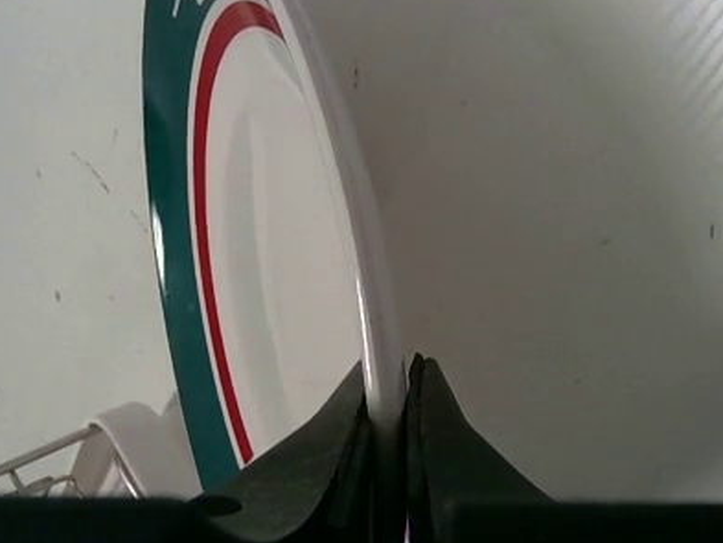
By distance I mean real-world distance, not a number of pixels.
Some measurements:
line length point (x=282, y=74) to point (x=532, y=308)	10 cm
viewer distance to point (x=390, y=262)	22 cm
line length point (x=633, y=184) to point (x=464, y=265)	6 cm
